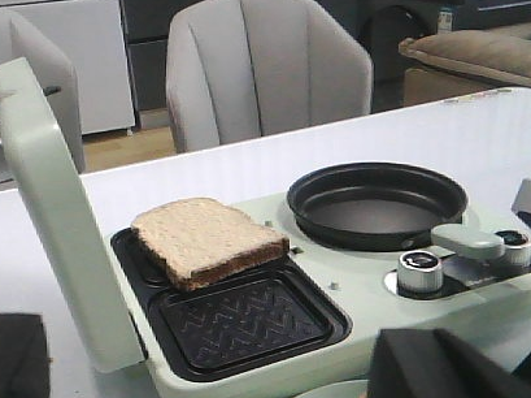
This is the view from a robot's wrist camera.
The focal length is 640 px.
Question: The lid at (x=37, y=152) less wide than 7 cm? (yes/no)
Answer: Yes.

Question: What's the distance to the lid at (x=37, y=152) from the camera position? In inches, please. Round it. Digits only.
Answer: 13

